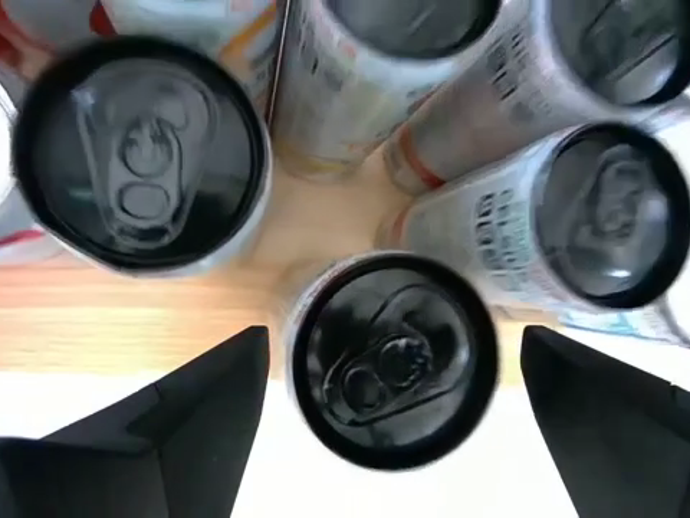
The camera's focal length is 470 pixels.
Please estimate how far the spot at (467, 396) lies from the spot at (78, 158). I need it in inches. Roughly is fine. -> 4 inches
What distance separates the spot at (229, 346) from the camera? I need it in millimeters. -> 92 millimeters
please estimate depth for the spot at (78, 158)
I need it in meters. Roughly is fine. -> 0.10 meters
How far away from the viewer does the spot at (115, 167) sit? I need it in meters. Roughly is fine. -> 0.10 meters
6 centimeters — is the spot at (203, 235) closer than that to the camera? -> No
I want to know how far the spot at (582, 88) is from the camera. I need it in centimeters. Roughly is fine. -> 13 centimeters
